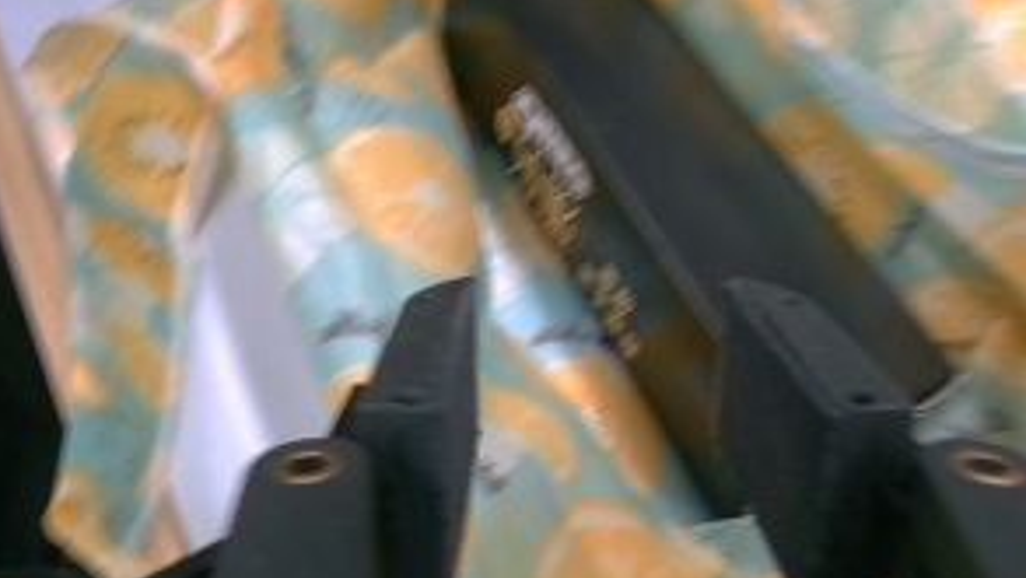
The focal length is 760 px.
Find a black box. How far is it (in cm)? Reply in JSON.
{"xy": [677, 211], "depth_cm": 18.4}
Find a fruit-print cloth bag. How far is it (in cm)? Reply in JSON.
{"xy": [978, 113], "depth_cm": 18.1}
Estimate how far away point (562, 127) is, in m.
0.20
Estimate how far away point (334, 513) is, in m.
0.06
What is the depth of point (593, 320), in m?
0.22
